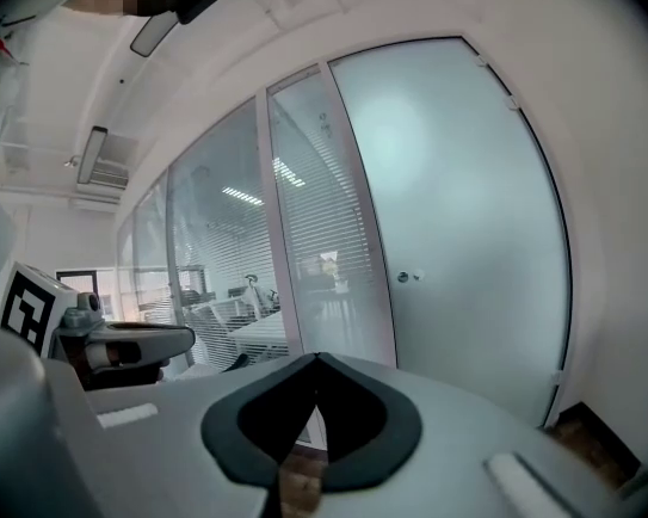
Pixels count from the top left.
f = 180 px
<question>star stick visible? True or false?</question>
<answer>False</answer>
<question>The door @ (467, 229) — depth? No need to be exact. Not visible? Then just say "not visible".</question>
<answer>It's 57 cm away.</answer>
